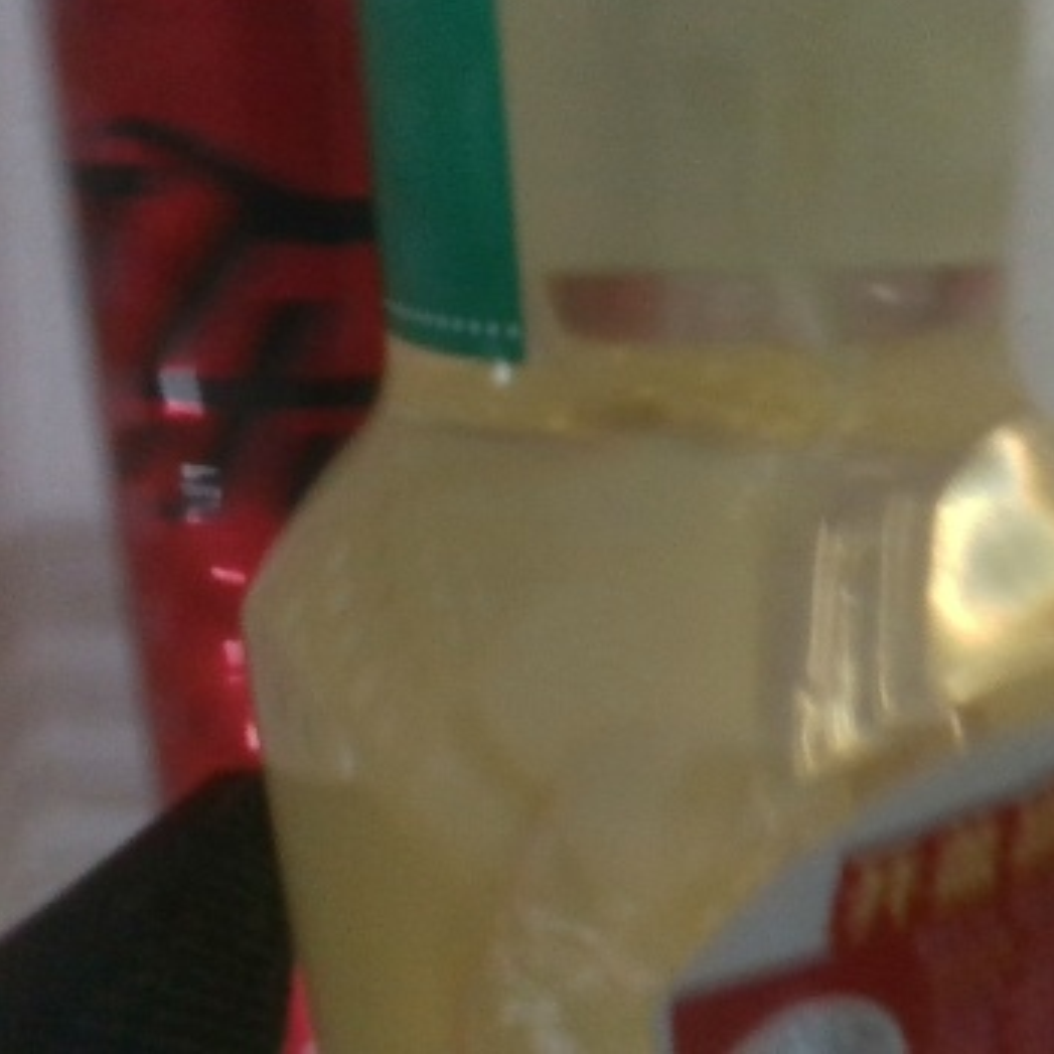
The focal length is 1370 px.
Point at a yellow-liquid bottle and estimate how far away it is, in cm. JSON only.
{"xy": [735, 575], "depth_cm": 15.6}
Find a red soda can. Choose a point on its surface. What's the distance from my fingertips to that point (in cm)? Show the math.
Where the fingertips would meet: pixel (717, 867), depth: about 11.9 cm
Red soda can: pixel (206, 330), depth: about 19.5 cm
Ahead = object depth - fingertip depth = 19.5 - 11.9 = 7.6 cm
Right of the fingertips: about -7.0 cm
Down from the fingertips: about -5.7 cm
Straight-line distance = sqrt(ahead^2 + right^2 + down^2) = sqrt(7.6^2 + (-7.0)^2 + (-5.7)^2) = 11.8 cm
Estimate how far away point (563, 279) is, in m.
0.188
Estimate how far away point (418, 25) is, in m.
0.181
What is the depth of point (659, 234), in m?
0.188
